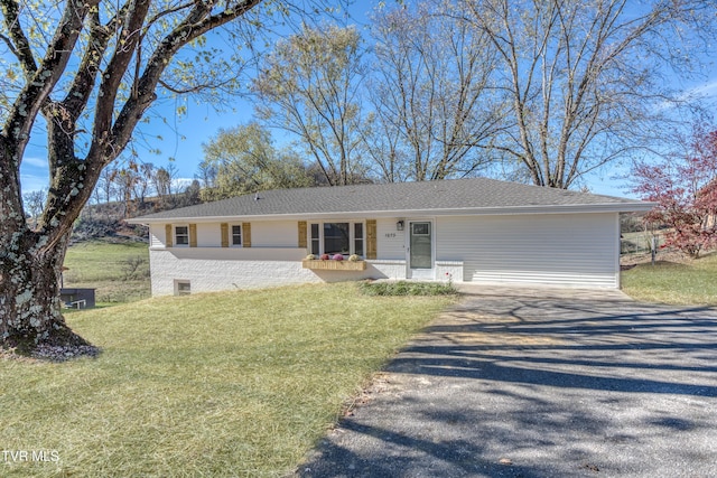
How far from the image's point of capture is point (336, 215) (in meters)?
11.6

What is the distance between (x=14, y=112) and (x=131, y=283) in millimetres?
23264

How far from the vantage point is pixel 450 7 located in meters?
15.3

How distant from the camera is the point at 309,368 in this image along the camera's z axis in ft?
12.7

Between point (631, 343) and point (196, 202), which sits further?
point (196, 202)

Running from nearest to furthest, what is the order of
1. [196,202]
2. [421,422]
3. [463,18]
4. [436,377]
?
[421,422]
[436,377]
[463,18]
[196,202]

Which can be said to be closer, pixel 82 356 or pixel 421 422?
pixel 421 422

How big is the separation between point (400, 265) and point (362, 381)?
7897 millimetres

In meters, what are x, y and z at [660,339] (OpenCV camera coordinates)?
(4.13, 1.38, 4.85)

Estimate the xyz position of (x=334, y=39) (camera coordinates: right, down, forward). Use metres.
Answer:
(-1.26, -10.41, 18.52)

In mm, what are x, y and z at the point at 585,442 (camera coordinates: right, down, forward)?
(1577, 1418, 2465)

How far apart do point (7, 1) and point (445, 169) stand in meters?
18.7

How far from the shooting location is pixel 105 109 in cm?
423

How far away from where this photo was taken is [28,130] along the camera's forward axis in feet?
13.3

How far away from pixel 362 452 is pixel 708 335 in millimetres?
5639

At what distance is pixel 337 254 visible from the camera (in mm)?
11992

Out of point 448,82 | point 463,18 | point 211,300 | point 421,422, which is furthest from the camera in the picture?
point 448,82

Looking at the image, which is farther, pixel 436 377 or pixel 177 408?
pixel 436 377

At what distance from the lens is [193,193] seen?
3538 cm

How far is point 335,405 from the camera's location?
9.77 ft

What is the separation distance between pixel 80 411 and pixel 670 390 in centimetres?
514

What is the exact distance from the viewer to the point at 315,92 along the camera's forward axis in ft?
69.0

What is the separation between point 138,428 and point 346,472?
158cm
